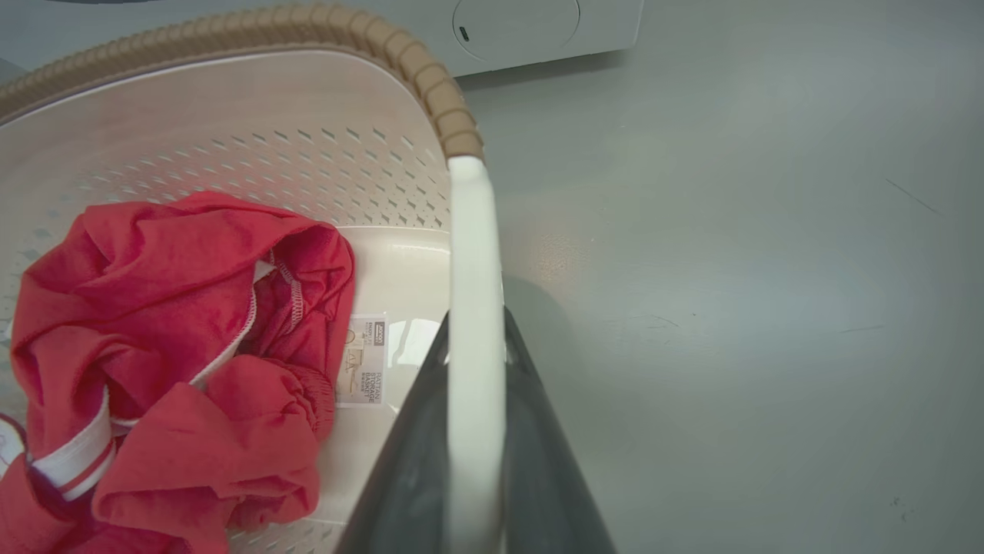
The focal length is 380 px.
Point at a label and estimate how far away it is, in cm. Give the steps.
Location: (365, 360)
Opposite edges: (358, 404), (367, 316)
Size in pixels = √((367 - 358)² + (404 - 316)²) = 88 px
Physical size ≈ 5.1 cm
Distance from the camera = focal length × physical size / size in pixels = 380 × 5.1 / 88 = 22.0 cm
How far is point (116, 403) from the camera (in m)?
0.150
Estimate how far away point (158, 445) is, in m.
0.138
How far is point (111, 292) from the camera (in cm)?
15.6
